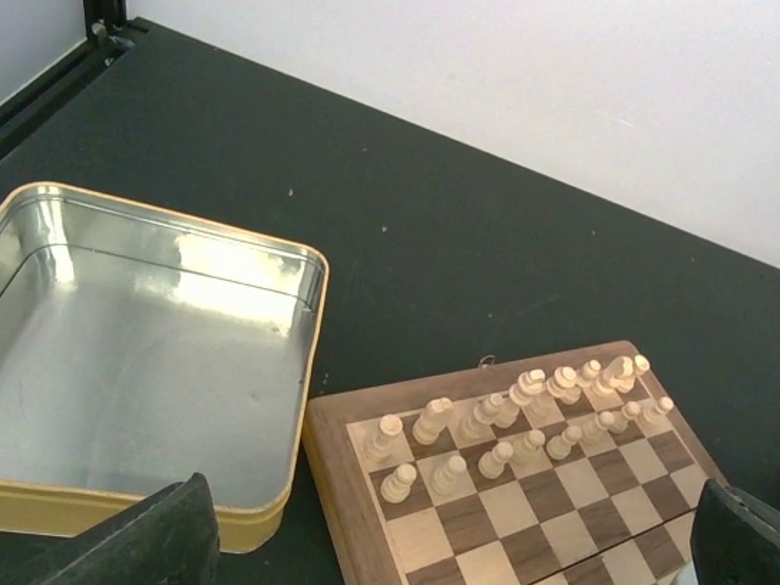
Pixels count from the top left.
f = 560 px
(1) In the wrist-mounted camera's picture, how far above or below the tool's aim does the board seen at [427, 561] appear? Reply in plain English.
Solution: The up/down move of the end effector in its own frame that lines it up with the board seen at [427, 561] is 177 millimetres down.
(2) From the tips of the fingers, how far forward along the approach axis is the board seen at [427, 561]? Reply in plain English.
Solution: In the pointing direction, the distance still to close between the jaws and the board seen at [427, 561] is 146 millimetres.
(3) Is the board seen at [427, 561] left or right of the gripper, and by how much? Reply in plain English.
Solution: The left-right offset of the board seen at [427, 561] with respect to the end effector is 17 millimetres to the left.
